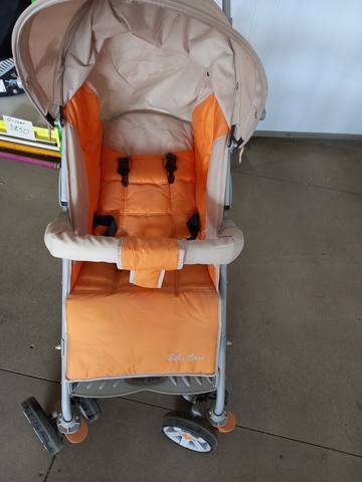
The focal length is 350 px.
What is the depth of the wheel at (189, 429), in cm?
100.0
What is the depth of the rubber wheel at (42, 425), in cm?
98.3
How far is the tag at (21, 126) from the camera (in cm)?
198.0
